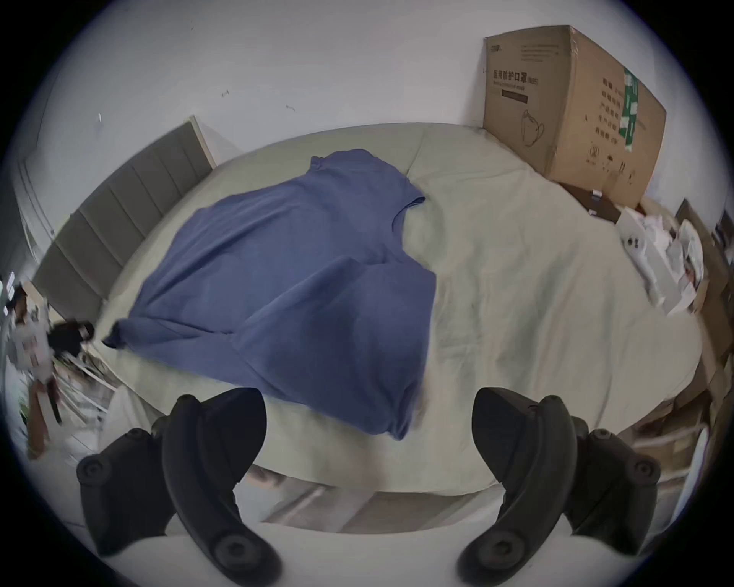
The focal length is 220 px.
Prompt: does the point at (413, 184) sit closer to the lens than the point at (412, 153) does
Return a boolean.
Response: True

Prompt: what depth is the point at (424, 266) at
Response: 10.6 in.

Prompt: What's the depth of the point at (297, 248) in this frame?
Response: 12.6 in.

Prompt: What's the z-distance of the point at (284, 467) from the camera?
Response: 6.1 in.

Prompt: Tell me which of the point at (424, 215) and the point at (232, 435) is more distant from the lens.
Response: The point at (424, 215).

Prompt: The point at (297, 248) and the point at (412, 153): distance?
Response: 17.3 in.

